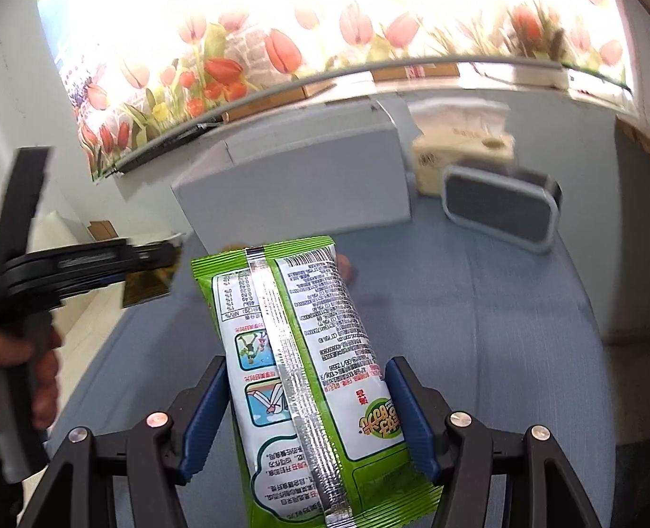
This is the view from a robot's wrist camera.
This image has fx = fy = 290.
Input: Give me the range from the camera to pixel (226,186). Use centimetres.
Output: 33.1 centimetres
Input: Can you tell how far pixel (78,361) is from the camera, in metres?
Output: 0.679 metres
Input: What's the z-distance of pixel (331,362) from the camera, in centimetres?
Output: 10.7 centimetres
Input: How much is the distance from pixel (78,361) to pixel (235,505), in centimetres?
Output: 94.9 centimetres
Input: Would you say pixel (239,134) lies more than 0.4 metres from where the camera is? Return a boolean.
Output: true
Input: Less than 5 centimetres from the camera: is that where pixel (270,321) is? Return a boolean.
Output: false
